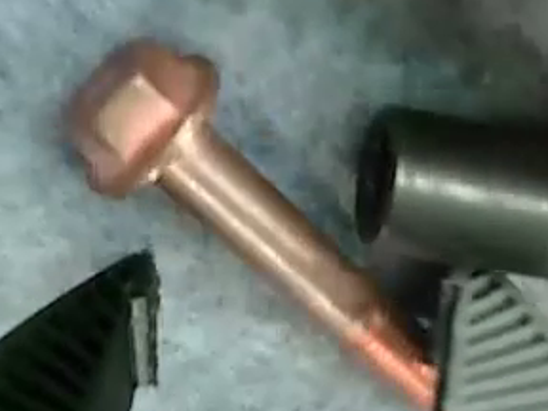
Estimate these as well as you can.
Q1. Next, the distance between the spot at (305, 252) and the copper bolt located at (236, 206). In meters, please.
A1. My estimate is 0.012 meters.

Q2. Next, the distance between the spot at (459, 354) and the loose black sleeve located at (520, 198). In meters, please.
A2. My estimate is 0.019 meters.

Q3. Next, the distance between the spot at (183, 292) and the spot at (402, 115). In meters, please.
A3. My estimate is 0.042 meters.

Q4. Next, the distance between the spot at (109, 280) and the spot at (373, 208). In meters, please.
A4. My estimate is 0.036 meters.

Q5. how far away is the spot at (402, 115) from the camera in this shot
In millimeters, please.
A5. Maybe 105 millimeters.

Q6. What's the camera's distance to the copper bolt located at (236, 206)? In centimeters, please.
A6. The depth is 11.2 centimeters.

